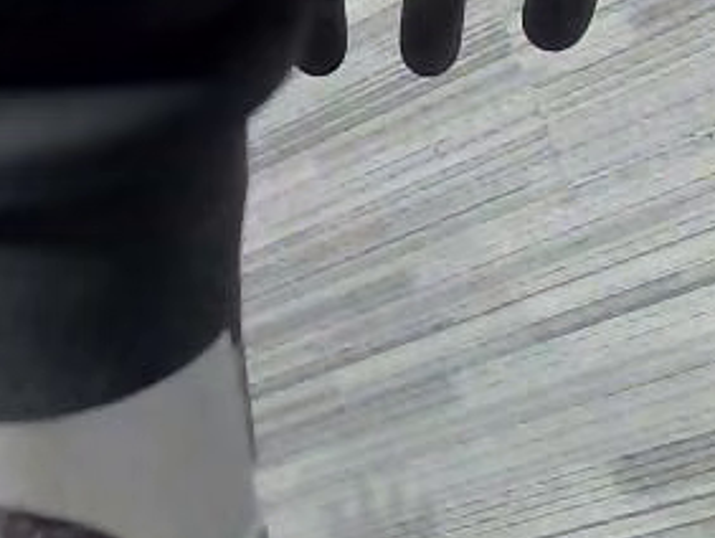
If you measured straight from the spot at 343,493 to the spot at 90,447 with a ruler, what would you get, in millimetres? 647mm.
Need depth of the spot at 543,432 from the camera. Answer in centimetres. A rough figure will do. 64cm.
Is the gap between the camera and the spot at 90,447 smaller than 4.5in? Yes.
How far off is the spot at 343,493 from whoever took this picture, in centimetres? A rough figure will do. 69cm.
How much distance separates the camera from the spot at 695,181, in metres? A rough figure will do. 0.64m.
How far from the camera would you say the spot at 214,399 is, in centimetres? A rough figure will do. 8cm.
